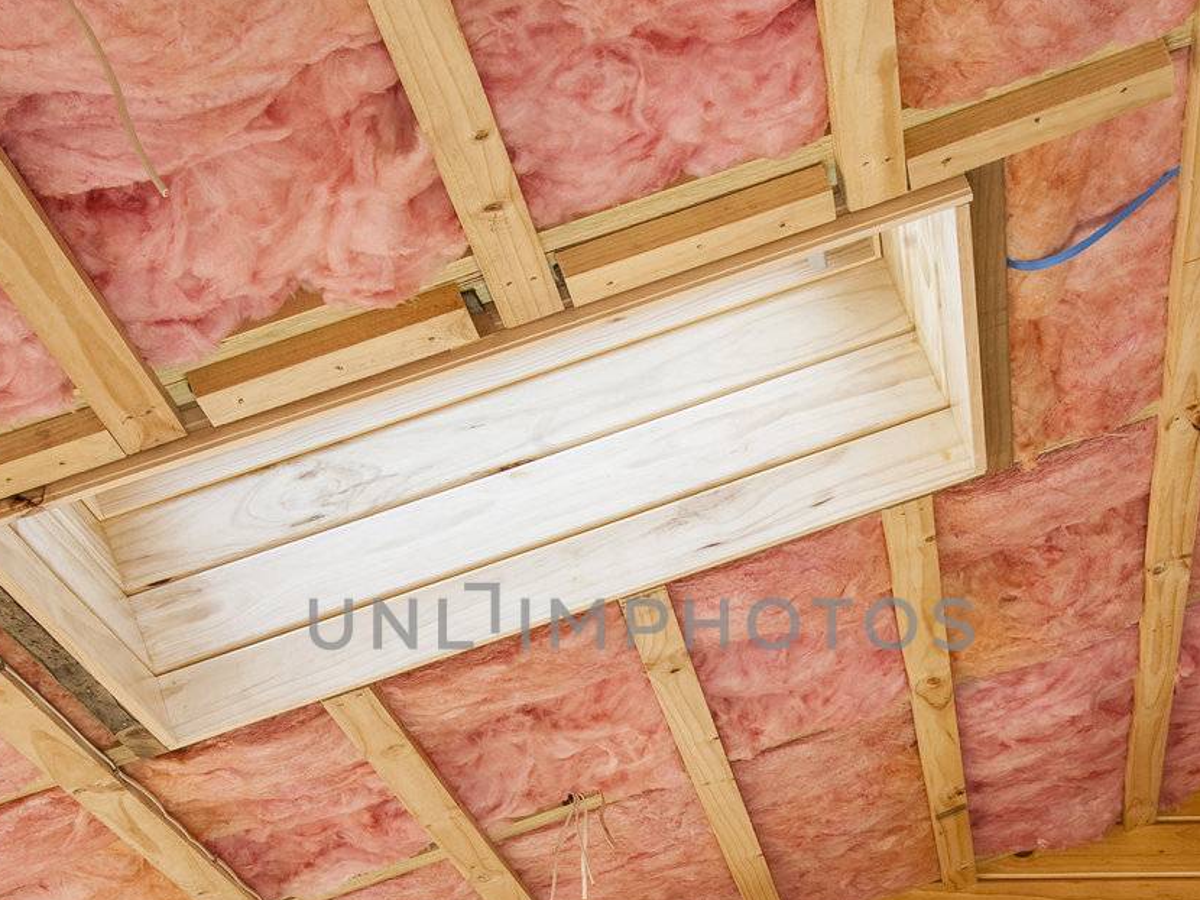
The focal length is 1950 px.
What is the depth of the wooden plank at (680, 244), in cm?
223.4
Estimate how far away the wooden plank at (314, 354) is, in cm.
218.6
